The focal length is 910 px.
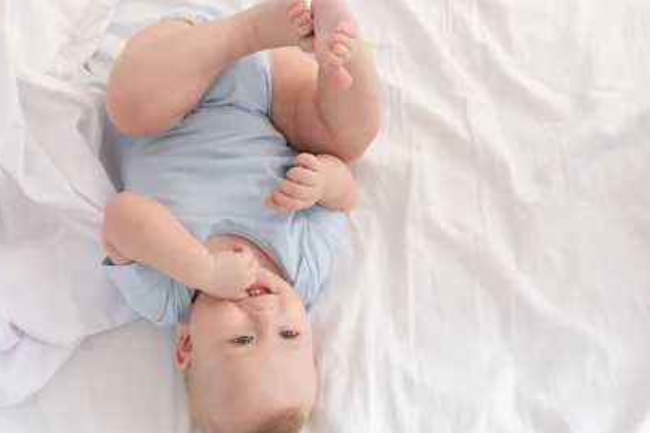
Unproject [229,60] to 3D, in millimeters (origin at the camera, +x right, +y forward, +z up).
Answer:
(-105, 988, 171)

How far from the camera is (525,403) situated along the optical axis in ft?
2.89

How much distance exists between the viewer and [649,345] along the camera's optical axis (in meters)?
0.91

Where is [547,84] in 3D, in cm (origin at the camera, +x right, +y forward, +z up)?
(26, 107, 15)

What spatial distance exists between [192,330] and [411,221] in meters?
0.27

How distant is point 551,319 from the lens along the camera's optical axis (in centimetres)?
92

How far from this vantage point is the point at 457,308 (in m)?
0.94

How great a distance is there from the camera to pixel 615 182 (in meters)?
1.00

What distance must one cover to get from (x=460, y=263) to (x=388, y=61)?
11.0 inches

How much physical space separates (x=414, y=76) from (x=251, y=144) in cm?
22

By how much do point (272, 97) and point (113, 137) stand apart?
0.19 metres

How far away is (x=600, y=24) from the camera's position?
1.11 meters

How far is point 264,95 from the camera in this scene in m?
1.04

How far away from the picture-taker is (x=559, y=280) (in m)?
0.95

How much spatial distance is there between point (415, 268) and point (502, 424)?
19cm

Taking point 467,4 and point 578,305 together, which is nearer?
point 578,305

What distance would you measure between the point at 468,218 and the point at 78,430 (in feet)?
1.51

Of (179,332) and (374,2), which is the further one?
(374,2)

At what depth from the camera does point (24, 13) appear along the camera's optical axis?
985 mm

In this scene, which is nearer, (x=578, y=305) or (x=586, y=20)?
(x=578, y=305)

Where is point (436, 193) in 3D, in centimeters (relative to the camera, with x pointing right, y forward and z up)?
(12, 101, 2)
